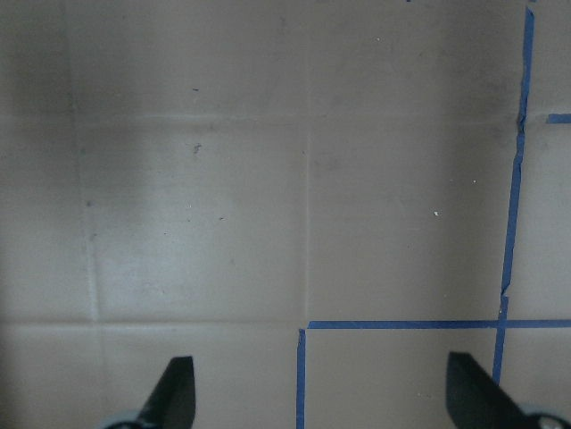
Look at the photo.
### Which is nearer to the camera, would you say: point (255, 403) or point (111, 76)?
Point (111, 76).

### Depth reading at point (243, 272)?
19.1in.

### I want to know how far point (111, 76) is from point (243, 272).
10.2in.

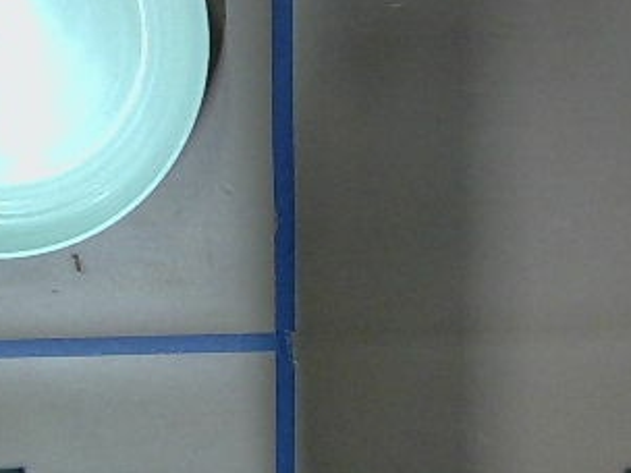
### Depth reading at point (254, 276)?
19.0in.

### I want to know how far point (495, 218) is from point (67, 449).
9.9in.

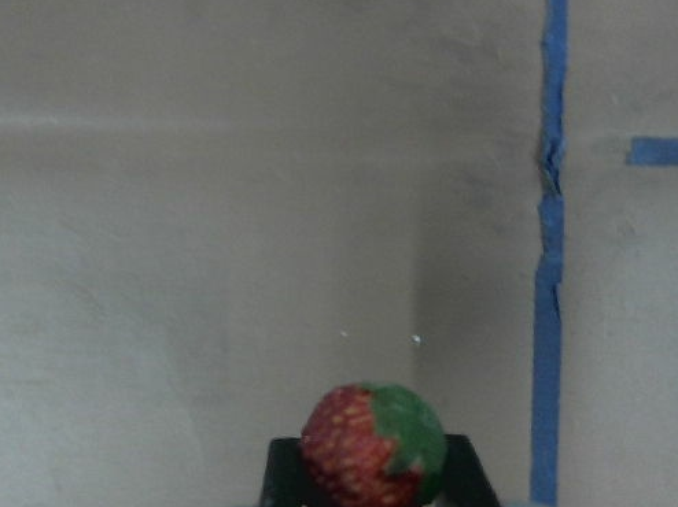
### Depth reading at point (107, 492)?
8.9in.

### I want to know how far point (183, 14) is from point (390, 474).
6.6in.

